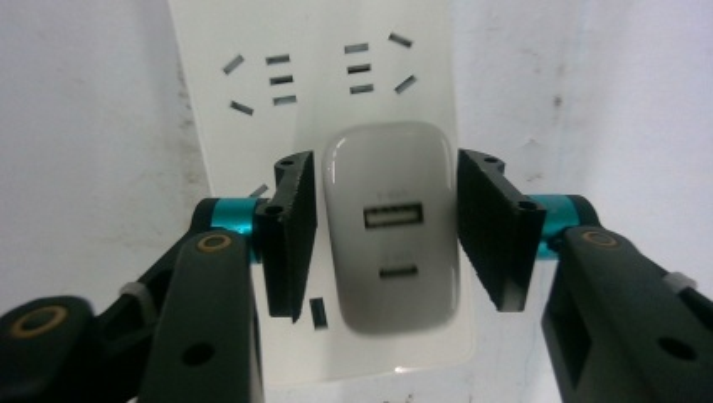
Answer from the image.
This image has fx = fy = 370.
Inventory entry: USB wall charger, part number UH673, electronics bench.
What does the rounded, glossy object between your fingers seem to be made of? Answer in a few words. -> Smooth, hard plastic
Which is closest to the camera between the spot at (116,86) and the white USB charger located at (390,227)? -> The white USB charger located at (390,227).
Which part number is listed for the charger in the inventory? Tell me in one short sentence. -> The charger's part number is UH673.
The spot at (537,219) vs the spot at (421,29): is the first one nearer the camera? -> Yes.
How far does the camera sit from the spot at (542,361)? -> Around 17.4 centimetres.
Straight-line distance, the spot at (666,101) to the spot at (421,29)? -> Around 11.5 centimetres.
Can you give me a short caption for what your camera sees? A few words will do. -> Gripper around a white USB charger
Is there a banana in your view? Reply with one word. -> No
